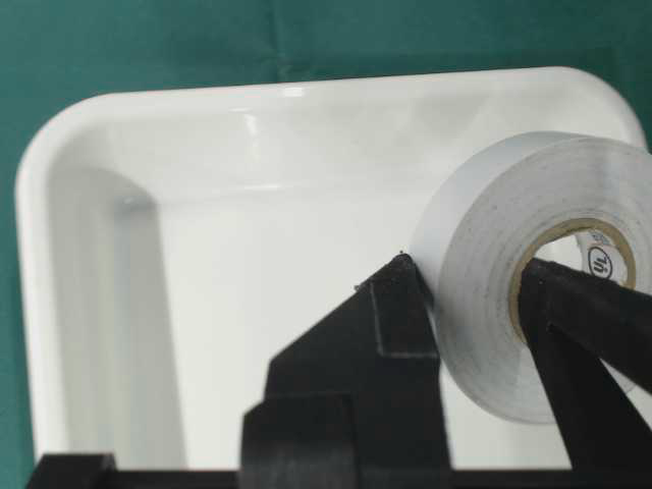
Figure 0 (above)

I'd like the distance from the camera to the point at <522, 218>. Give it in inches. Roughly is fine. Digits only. 6
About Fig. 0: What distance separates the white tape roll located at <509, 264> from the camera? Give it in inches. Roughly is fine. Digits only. 6
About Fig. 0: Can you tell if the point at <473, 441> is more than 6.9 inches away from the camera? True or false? true
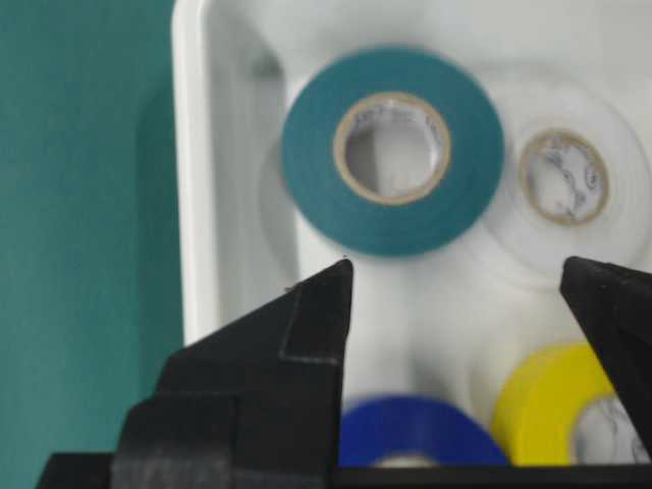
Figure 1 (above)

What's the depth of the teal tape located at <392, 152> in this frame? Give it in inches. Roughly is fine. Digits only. 10
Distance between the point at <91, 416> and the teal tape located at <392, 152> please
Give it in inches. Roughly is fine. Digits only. 5
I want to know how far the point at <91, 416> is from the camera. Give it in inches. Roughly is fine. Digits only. 8
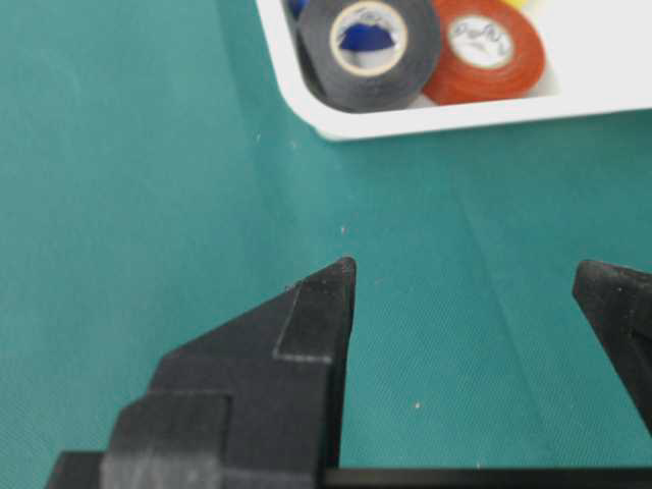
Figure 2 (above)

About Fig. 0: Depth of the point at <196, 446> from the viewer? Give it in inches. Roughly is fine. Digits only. 9
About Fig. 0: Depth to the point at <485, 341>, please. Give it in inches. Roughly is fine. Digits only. 6
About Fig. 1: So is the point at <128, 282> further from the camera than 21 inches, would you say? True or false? false
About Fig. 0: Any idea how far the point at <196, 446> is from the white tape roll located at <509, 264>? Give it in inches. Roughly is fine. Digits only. 5
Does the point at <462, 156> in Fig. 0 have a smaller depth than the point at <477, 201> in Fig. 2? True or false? true
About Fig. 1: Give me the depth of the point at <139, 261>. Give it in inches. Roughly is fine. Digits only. 9
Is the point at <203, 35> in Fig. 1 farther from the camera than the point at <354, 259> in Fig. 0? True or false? false
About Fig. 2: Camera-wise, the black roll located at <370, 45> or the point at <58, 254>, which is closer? point at <58, 254>
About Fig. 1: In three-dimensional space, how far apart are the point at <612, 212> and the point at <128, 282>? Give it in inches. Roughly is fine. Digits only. 7
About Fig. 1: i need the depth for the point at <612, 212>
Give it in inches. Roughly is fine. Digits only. 10
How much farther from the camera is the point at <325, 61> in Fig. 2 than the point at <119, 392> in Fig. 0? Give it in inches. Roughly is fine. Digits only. 4
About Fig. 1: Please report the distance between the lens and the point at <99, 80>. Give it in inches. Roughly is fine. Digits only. 9
